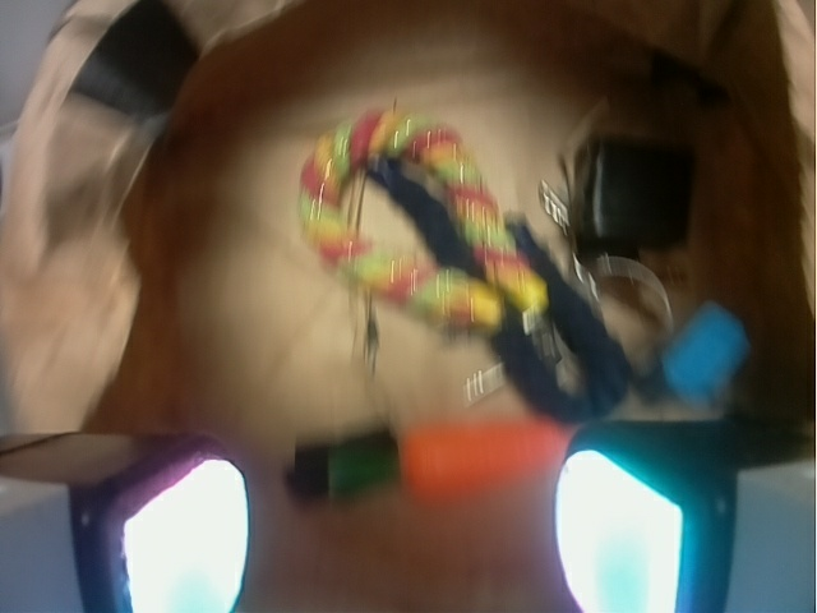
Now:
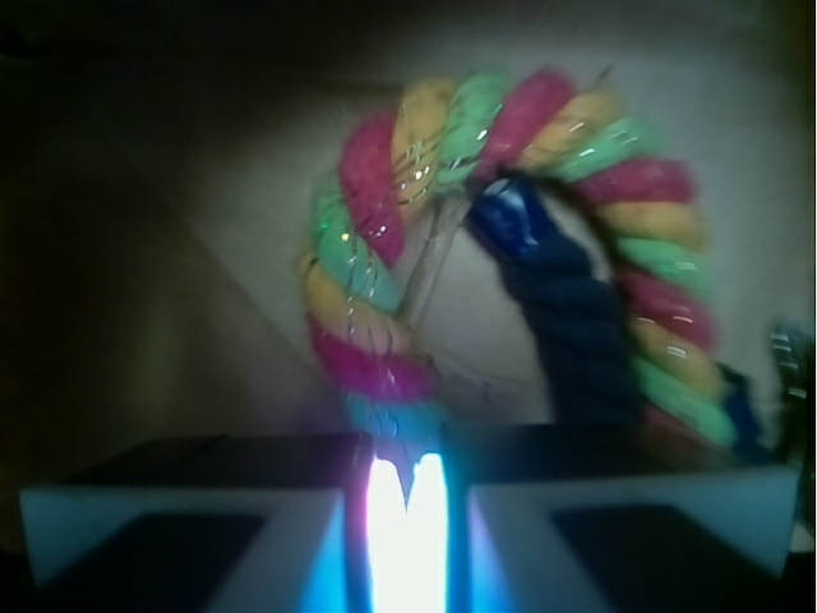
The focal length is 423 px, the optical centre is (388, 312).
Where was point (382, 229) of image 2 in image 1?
[322, 191]
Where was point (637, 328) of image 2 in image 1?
[447, 205]
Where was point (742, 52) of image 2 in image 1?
[475, 65]
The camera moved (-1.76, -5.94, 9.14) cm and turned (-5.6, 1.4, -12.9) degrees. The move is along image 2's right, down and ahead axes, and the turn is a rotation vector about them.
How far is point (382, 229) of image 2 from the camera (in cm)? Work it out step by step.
Match in image 1: (322, 191)
Lens distortion: small
Without the rotation = (322, 191) rotated by (5.6, -1.4, 12.9) degrees = (344, 131)
Disparity in y = 131 − 229 = -98 px
Pixels from centre = 131 − 312 = -181 px
Depth = (focal length × move down − pixels from centre × move ahead) / disparity = (423 × (-5.94) − (-181) × 9.14) / (-98) = (-2512.62 − (-1654.34)) / (-98) = -858.28 / (-98) = 8.8 cm
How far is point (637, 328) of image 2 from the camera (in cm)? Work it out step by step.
Match in image 1: (447, 205)
Lens distortion: small
Without the rotation = (447, 205) rotated by (5.6, -1.4, 12.9) degrees = (466, 176)
Disparity in x = 466 − 637 = -171 px
Pixels from centre = 466 − 388 = 78 px
Depth = (focal length × move right − pixels from centre × move ahead) / disparity = (423 × (-1.76) − 78 × 9.14) / (-171) = (-744.48 − 712.92) / (-171) = -1457.4 / (-171) = 8.5 cm
